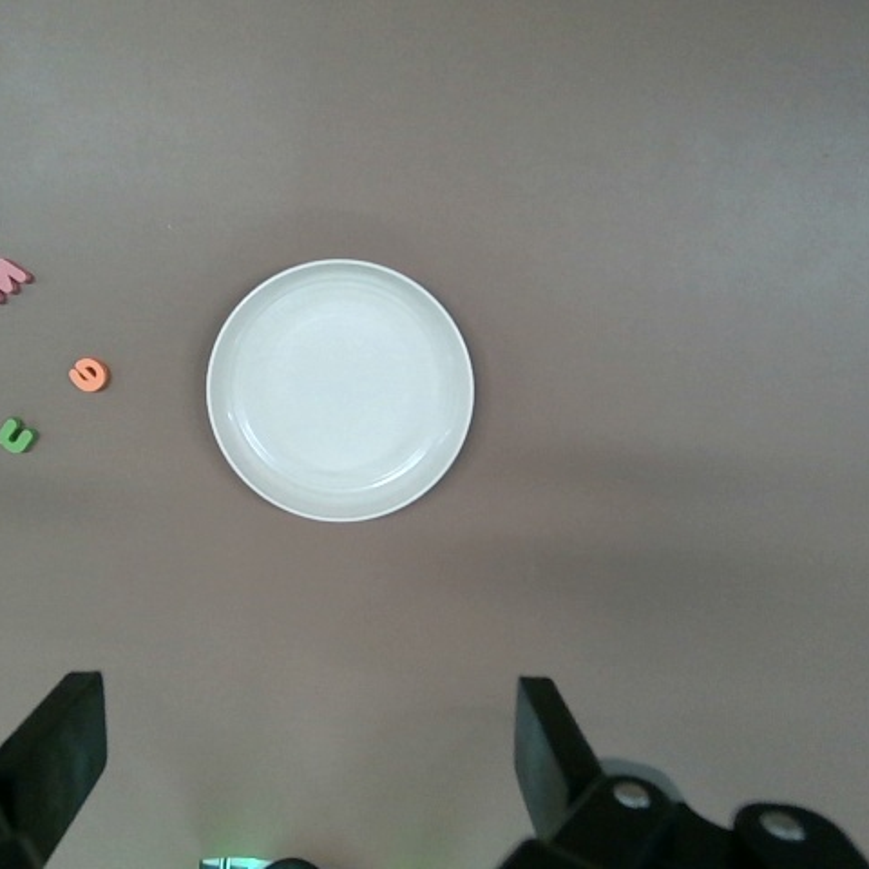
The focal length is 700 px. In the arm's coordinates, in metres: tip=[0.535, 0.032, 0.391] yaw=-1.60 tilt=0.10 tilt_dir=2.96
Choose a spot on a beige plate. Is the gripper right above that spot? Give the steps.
Beige plate: pixel (341, 391)
Going straight down, the gripper lands at: (351, 407)
Error right in the picture ≈ -0.007 m
Error up in the picture ≈ 0.012 m
Picture right, in the arm's axes = (cos(yaw), sin(yaw)) = (cos(-1.60), sin(-1.60)) = (-0.029, -1.000)
Picture up, in the arm's axes = (-sin(yaw), cos(yaw)) = (1.000, -0.029)
Move = error right · picture right + error up · picture up = -0.007 · (-0.029, -1.000) + 0.012 · (1.000, -0.029) = (0.012, 0.007) m
Goal = tip + move = (0.535, 0.032) + (0.012, 0.007) = (0.547, 0.039) m
Length of the move = √(0.012² + 0.007²) = 0.014 m
Lined up (within 0.02 m)? 0.014 < 0.02, so yes
